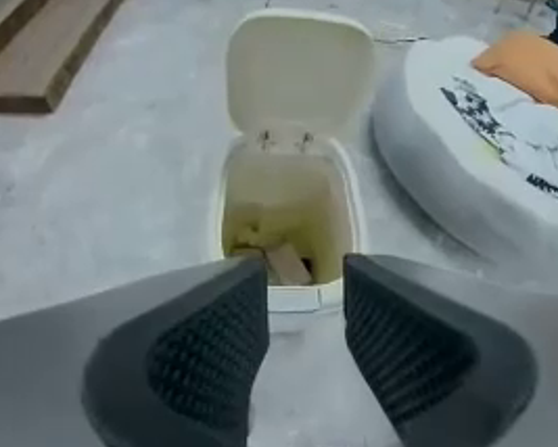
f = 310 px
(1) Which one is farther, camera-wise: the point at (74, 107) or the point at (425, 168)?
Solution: The point at (74, 107).
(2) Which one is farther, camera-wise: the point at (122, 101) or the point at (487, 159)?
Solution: The point at (122, 101).
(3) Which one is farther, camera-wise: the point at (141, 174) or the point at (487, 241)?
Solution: The point at (141, 174).
